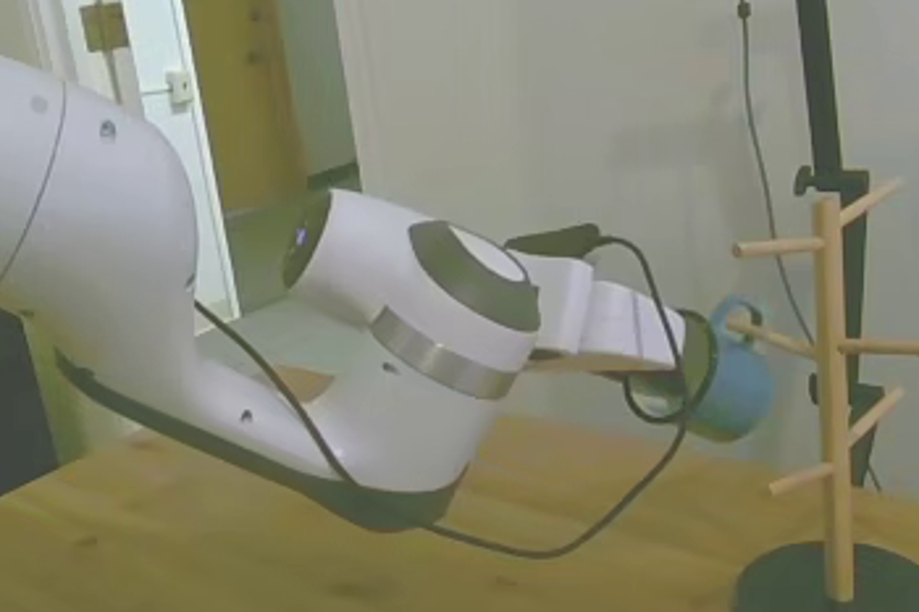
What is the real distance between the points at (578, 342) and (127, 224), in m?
0.29
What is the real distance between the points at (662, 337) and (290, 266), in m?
0.25
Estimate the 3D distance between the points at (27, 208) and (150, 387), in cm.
18.4
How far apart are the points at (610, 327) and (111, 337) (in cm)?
31.1
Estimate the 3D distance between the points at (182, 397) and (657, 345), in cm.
31.3
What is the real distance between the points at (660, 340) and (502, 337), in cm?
10.4
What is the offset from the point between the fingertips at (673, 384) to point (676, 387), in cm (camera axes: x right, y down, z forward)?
0.0, 0.1, -1.0
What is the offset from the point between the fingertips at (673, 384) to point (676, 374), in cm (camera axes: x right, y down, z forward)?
0.0, -1.0, -0.9
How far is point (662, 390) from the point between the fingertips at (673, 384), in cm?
2.6
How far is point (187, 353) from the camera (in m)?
0.66
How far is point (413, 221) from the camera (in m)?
0.66
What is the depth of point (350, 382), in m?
0.61
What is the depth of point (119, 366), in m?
0.62
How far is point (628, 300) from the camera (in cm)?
67.8
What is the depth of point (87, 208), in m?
0.52
